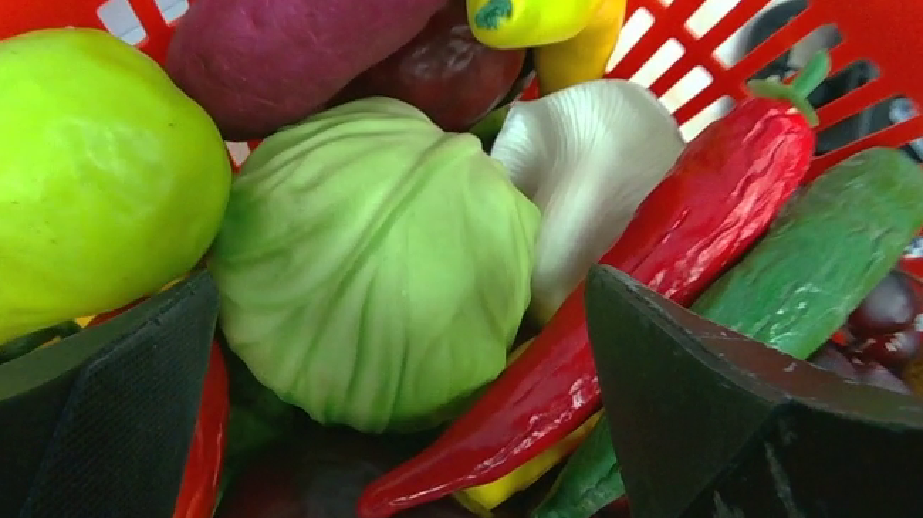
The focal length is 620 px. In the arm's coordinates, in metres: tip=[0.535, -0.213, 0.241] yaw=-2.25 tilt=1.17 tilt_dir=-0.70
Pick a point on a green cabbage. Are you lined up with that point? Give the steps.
Green cabbage: pixel (371, 261)
Spot straight below the gripper: (403, 285)
Gap right in the image: about -0.008 m
Gap up in the image: about 0.005 m
Image right, in the arm's axes = (cos(yaw), sin(yaw)) = (cos(-2.25), sin(-2.25)) = (-0.628, -0.778)
Image up, in the arm's axes = (-sin(yaw), cos(yaw)) = (0.778, -0.628)
Move = gap right * image right + gap up * image up = -0.008 * (-0.628, -0.778) + 0.005 * (0.778, -0.628) = (0.009, 0.003) m
Goal = tip + move = (0.535, -0.213) + (0.009, 0.003) = (0.544, -0.210) m
Length of the move = sqrt(0.009^2 + 0.003^2) = 0.009 m
Lined up (within 0.02 m)? 0.009 < 0.02, so yes
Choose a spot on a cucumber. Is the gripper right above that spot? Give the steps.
Cucumber: pixel (785, 297)
Spot straight below the gripper: (403, 285)
Gap right in the image: about 0.098 m
Gap up in the image: about -0.002 m
Image right, in the arm's axes = (cos(yaw), sin(yaw)) = (cos(-2.25), sin(-2.25)) = (-0.628, -0.778)
Image up, in the arm's axes = (-sin(yaw), cos(yaw)) = (0.778, -0.628)
Move = gap right * image right + gap up * image up = 0.098 * (-0.628, -0.778) + (-0.002) * (0.778, -0.628) = (-0.063, -0.075) m
Goal = tip + move = (0.535, -0.213) + (-0.063, -0.075) = (0.472, -0.288) m
Length of the move = sqrt((-0.063)^2 + (-0.075)^2) = 0.098 m
Lined up (within 0.02 m)? 0.098 >= 0.02, so no
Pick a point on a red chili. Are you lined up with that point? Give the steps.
Red chili: pixel (714, 202)
Spot straight below the gripper: (403, 285)
Gap right in the image: about 0.086 m
Gap up in the image: about 0.024 m
Image right, in the arm's axes = (cos(yaw), sin(yaw)) = (cos(-2.25), sin(-2.25)) = (-0.628, -0.778)
Image up, in the arm's axes = (-sin(yaw), cos(yaw)) = (0.778, -0.628)
Move = gap right * image right + gap up * image up = 0.086 * (-0.628, -0.778) + 0.024 * (0.778, -0.628) = (-0.035, -0.082) m
Goal = tip + move = (0.535, -0.213) + (-0.035, -0.082) = (0.500, -0.295) m
Length of the move = sqrt((-0.035)^2 + (-0.082)^2) = 0.089 m
Lined up (within 0.02 m)? 0.089 >= 0.02, so no
